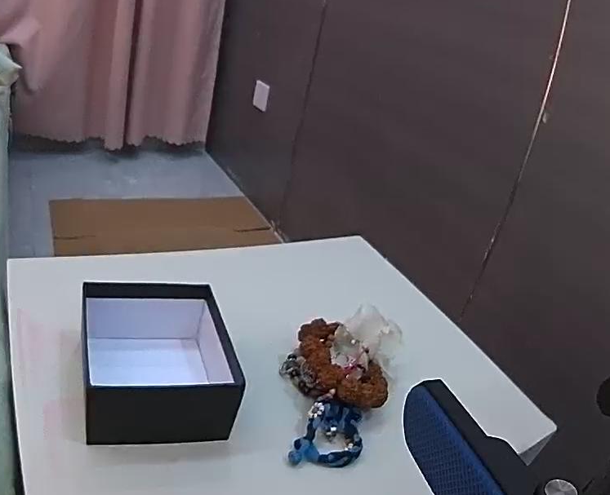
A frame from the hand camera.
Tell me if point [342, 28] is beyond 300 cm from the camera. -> no
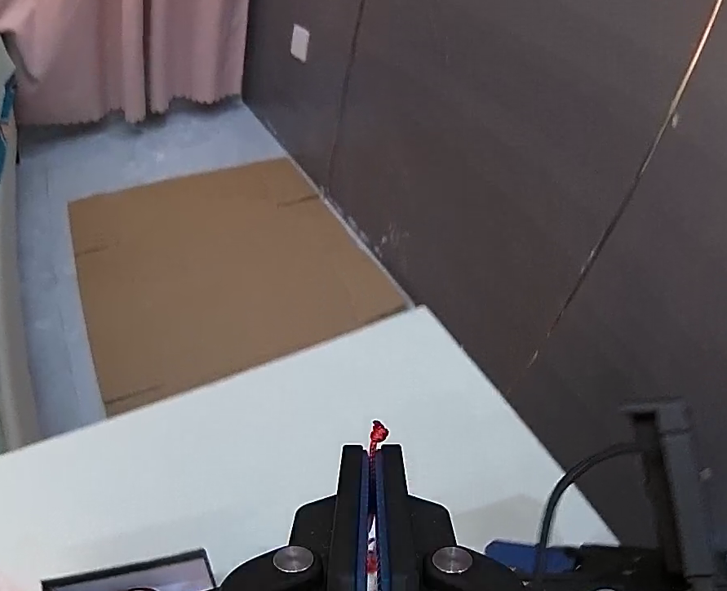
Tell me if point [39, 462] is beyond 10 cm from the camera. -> yes
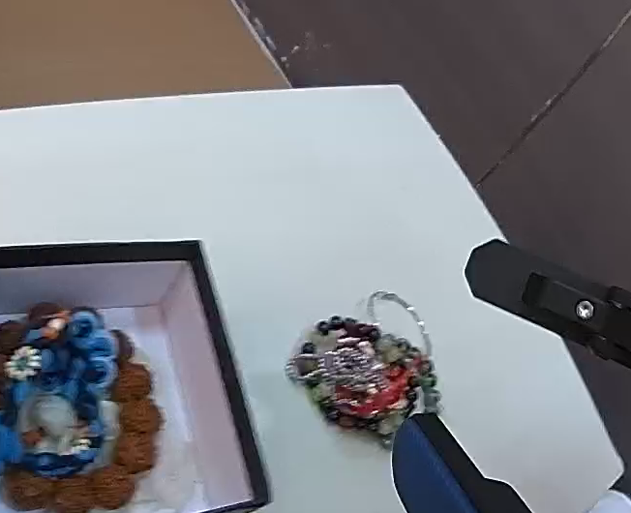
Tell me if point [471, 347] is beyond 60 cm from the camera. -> no
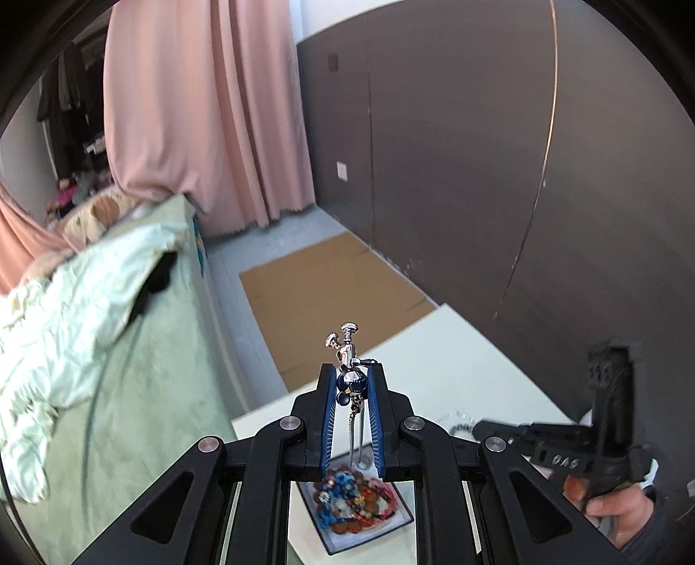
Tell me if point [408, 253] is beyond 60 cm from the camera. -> yes
